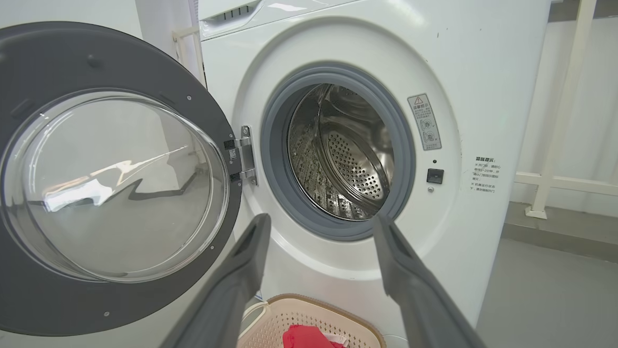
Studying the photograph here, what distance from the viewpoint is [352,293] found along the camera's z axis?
50.9cm

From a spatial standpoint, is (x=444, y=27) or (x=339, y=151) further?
(x=339, y=151)

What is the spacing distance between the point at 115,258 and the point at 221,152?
0.255 metres

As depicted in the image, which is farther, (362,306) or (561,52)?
(561,52)

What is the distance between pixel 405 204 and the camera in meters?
0.416

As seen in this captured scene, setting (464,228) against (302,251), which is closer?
(464,228)

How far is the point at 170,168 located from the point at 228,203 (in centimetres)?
14.0

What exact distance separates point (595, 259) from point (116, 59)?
1.353 metres

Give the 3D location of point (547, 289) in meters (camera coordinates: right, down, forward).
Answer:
(0.666, 0.323, 0.682)

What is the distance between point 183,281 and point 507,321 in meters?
0.757

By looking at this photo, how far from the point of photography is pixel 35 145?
1.097ft

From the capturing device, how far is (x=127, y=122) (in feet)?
1.340

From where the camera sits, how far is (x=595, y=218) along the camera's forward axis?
0.881 m

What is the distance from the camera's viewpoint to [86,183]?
377 mm

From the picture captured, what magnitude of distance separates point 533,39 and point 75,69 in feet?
1.867

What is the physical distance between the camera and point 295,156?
0.634m

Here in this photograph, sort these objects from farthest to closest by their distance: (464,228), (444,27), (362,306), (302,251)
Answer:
(302,251) → (362,306) → (464,228) → (444,27)

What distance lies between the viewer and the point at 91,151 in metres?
0.379

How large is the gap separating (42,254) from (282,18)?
496mm

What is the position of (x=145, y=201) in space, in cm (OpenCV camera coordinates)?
(-28.0, 4.6, 44.4)

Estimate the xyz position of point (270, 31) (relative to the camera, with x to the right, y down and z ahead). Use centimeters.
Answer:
(-6.7, -24.4, 44.7)

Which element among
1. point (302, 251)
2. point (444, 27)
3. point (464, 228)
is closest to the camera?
point (444, 27)

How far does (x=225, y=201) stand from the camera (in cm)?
55.2
